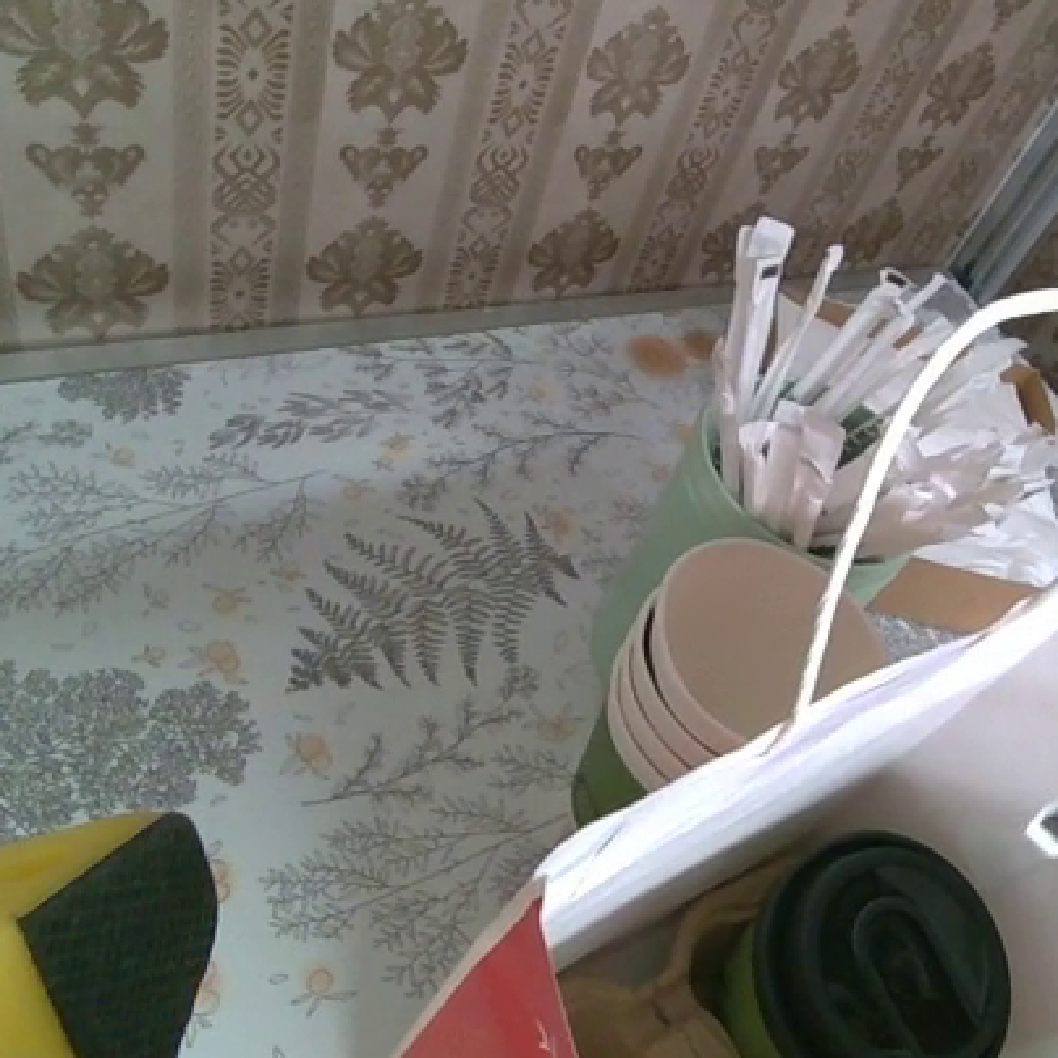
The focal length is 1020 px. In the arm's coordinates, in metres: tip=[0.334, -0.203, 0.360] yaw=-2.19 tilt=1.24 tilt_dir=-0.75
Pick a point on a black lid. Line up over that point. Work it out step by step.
Black lid: pixel (875, 959)
Spot straight below the gripper: below the picture
Gap right in the picture ~ 0.142 m
Gap up in the picture ~ 0.076 m
Picture right, in the arm's axes = (cos(yaw), sin(yaw)) = (cos(-2.19), sin(-2.19)) = (-0.580, -0.814)
Picture up, in the arm's axes = (-sin(yaw), cos(yaw)) = (0.814, -0.580)
Move = gap right * picture right + gap up * picture up = 0.142 * (-0.580, -0.814) + 0.076 * (0.814, -0.580) = (-0.020, -0.160) m
Target = tip + move = (0.334, -0.203) + (-0.020, -0.160) = (0.314, -0.363) m
Length of the move = sqrt((-0.020)**2 + (-0.160)**2) = 0.161 m
Lined up to begin with (within 0.02 m)? 0.161 >= 0.02, so no
